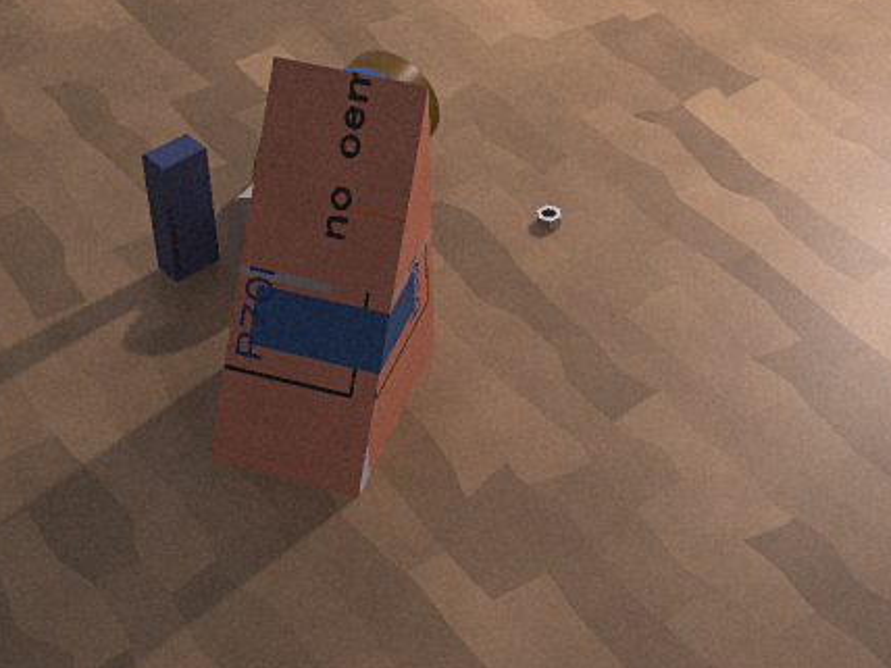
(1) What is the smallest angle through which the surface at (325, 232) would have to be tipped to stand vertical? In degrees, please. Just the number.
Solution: 33
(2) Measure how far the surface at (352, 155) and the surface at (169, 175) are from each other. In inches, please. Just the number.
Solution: 4.0
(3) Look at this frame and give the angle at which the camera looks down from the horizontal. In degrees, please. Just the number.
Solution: 43
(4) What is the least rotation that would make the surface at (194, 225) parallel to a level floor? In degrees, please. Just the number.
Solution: 90
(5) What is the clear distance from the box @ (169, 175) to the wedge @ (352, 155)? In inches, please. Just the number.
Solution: 1.9
